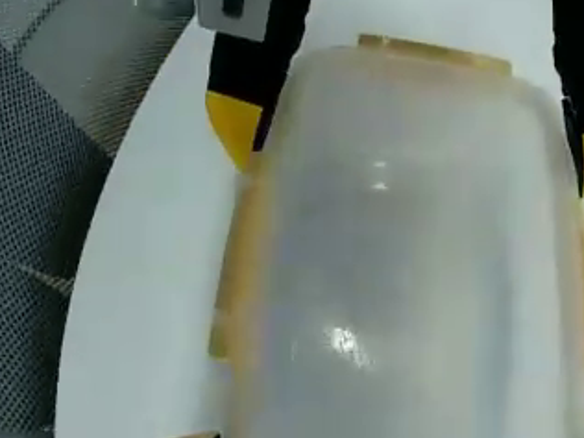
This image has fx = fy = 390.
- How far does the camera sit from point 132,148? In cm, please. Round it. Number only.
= 22
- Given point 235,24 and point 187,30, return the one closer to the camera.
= point 235,24
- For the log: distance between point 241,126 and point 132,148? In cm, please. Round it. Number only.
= 13
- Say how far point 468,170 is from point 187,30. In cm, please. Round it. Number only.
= 23
